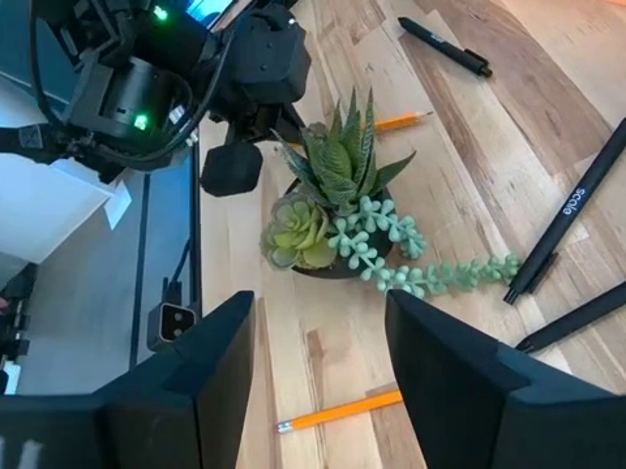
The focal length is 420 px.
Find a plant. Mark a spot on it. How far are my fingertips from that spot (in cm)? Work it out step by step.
Where the fingertips would meet: pixel (327, 307), depth ≈ 10.9 cm
Plant: pixel (294, 242), depth ≈ 31.2 cm
Forward = object depth - fingertip depth = 31.2 - 10.9 = 20.3 cm
Right of the fingertips ≈ -0.5 cm
Down from the fingertips ≈ -1.3 cm
Straight-line distance = √(forward² + right² + down²) = √(20.3² + (-0.5)² + (-1.3)²) = 20.3 cm
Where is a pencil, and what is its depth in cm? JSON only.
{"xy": [389, 397], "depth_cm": 29.7}
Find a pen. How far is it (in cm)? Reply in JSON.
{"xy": [528, 278], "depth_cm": 26.1}
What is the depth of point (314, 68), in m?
0.51
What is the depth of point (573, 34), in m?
0.31
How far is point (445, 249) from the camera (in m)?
0.31
